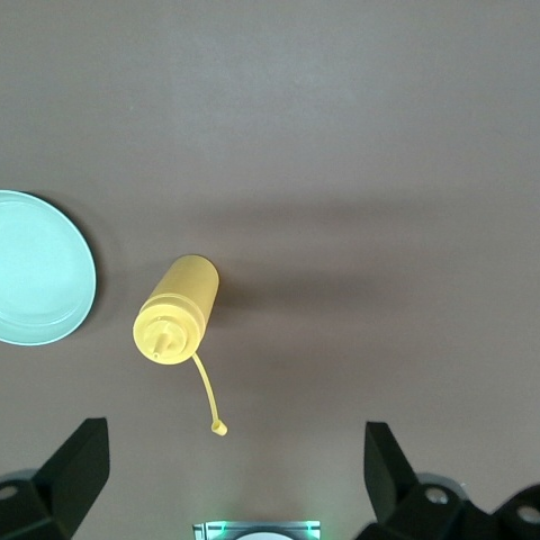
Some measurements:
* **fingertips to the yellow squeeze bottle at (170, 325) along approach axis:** 22.1 cm
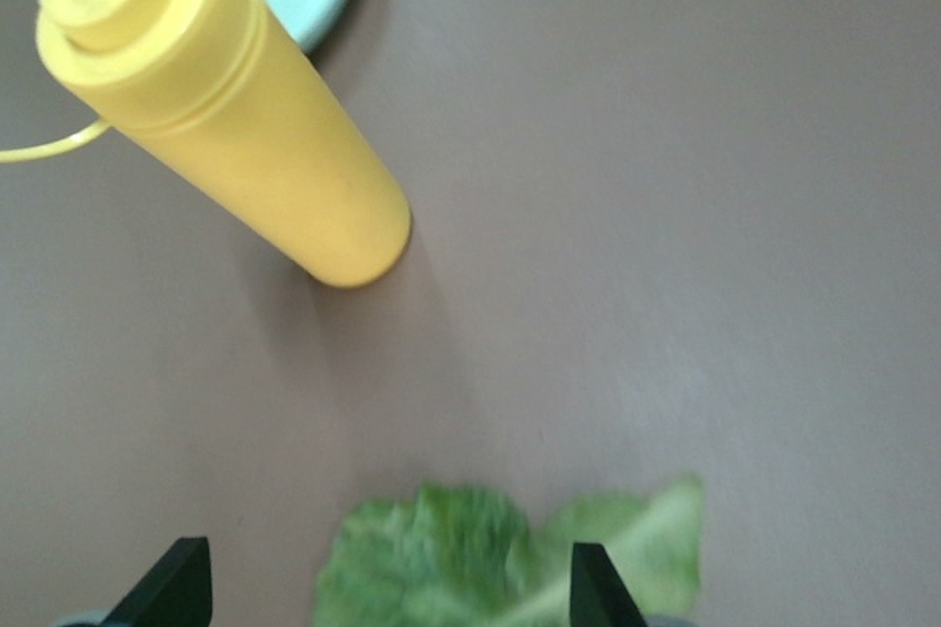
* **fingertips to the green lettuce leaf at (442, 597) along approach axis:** 6.9 cm
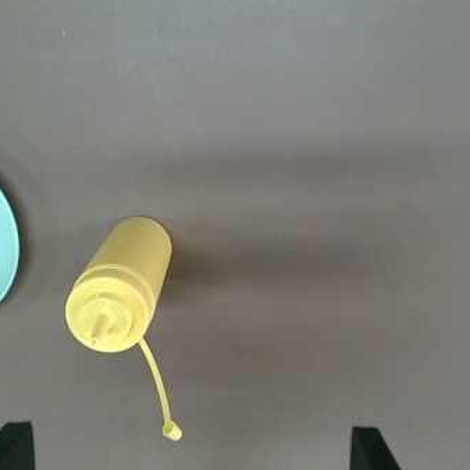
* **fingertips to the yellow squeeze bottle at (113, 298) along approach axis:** 22.0 cm
